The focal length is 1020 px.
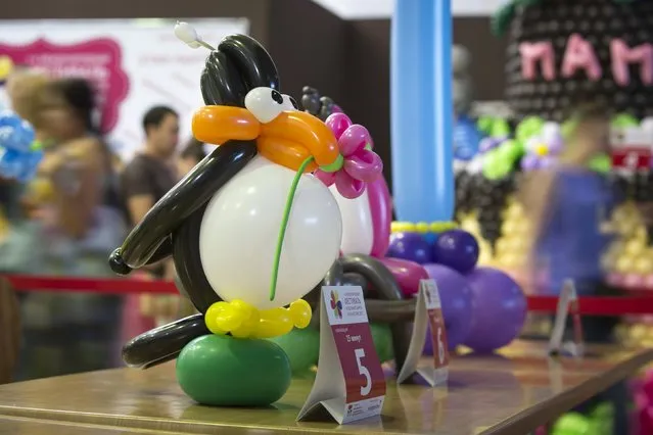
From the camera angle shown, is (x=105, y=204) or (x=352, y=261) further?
(x=105, y=204)

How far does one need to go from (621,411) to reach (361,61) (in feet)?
14.5

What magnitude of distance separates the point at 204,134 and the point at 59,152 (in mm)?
4500

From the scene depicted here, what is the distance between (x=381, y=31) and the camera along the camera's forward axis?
23.8 feet

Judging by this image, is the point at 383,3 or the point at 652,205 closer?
the point at 652,205

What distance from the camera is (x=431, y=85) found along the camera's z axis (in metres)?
2.88

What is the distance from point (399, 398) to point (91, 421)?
562 millimetres

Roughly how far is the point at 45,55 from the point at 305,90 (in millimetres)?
4474

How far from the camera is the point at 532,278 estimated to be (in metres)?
5.30

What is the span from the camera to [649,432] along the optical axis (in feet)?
12.0

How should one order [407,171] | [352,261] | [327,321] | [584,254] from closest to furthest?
[327,321]
[352,261]
[407,171]
[584,254]

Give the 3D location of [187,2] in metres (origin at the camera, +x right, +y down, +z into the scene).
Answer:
(-0.83, -1.28, 6.09)

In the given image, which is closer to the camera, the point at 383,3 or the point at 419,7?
the point at 419,7

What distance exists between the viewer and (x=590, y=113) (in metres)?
5.50

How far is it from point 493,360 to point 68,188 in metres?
3.82

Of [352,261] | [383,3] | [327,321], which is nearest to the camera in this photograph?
[327,321]

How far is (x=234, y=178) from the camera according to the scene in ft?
5.16

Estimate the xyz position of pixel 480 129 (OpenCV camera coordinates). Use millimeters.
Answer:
(923, -529, 6129)

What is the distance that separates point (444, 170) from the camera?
2.90 m

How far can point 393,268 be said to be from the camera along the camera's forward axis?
213 cm

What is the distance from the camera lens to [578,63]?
5.64 metres

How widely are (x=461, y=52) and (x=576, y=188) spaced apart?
1.58 m

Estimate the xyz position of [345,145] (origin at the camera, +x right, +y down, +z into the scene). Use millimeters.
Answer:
(31, -113, 1609)
